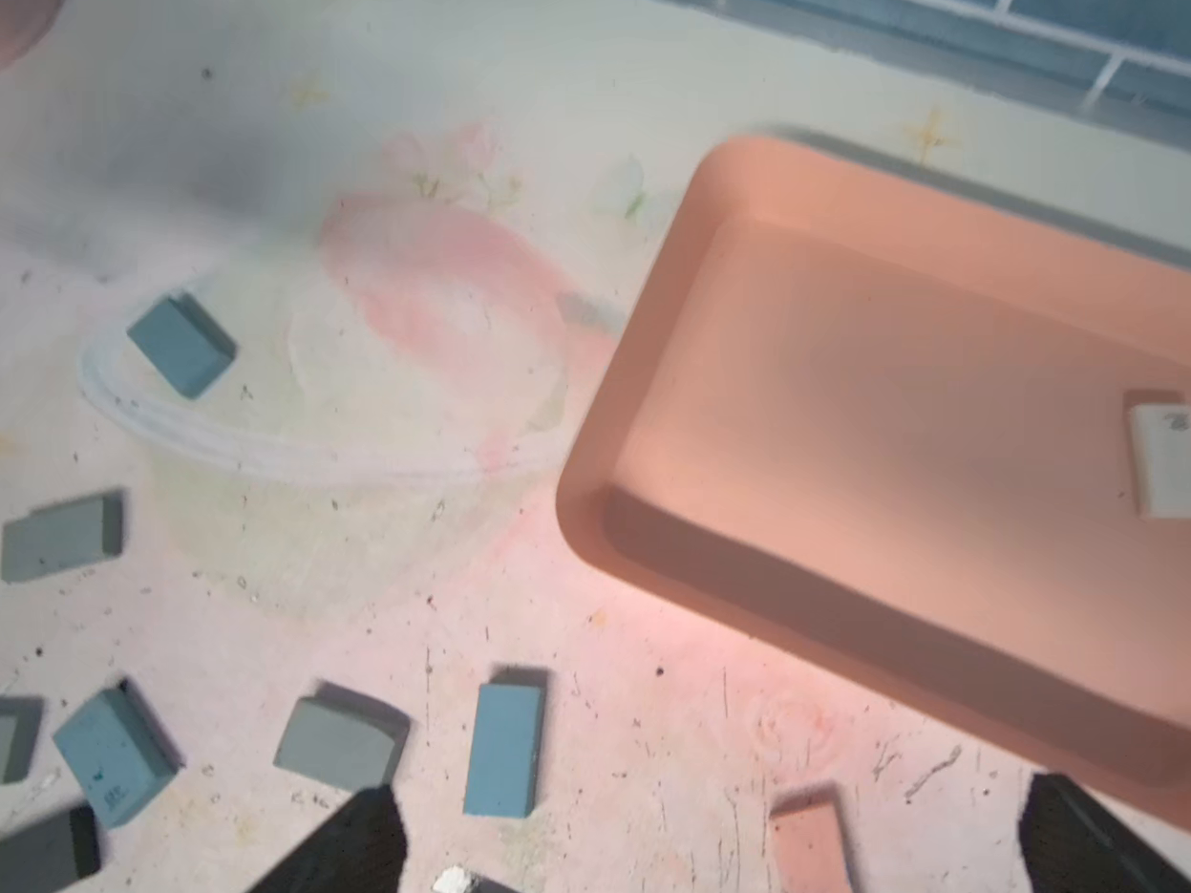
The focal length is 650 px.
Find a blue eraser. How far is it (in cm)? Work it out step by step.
Position in the image: (111, 751)
Endpoints: (84, 703), (144, 806)
Apparent size = sqrt((144 - 84)**2 + (806 - 703)**2) = 119 px
Real size ~ 4.7 cm
Distance = focal length * real size / apparent size = 650 * 4.7 / 119 = 25.7 cm
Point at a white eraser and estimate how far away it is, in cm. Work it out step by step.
Position in the image: (1168, 436)
Endpoints: (1164, 404), (1176, 517)
Apparent size = sqrt((1176 - 1164)**2 + (517 - 404)**2) = 114 px
Real size ~ 4.6 cm
Distance = focal length * real size / apparent size = 650 * 4.6 / 114 = 26.2 cm
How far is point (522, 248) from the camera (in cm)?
32.3
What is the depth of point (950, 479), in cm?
28.1
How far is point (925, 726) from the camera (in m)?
0.255
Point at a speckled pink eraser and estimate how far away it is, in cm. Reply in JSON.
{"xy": [805, 831], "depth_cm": 24.0}
